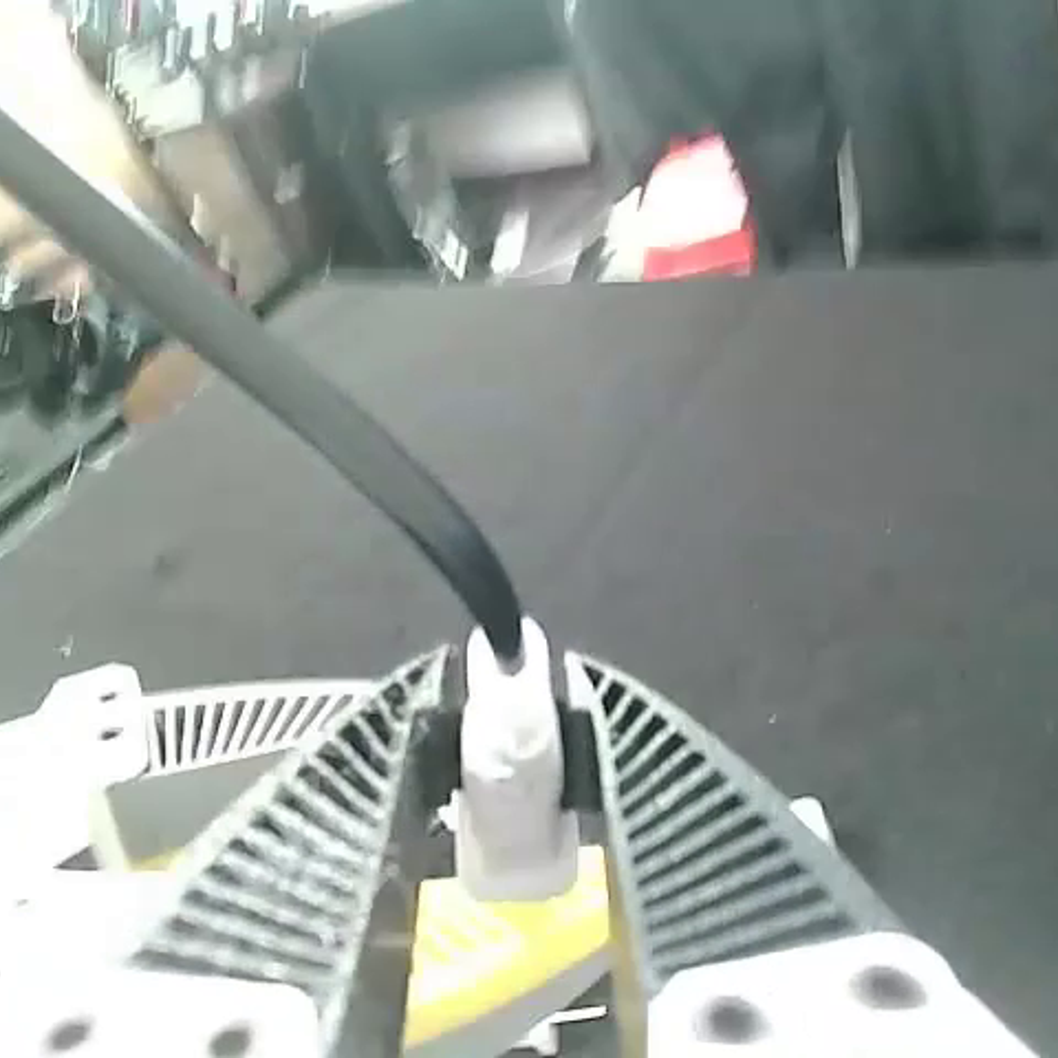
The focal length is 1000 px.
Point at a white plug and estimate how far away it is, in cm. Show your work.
Location: (516, 838)
Edges: (461, 760), (563, 760)
Size in the image = 563 − 461 = 102 px
True size ≈ 1.2 cm
Distance from the camera = focal length × true size / size in the image = 1000 × 1.2 / 102 = 11.8 cm
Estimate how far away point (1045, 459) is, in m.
0.333
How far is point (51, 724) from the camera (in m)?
0.203
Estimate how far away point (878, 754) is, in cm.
27.9
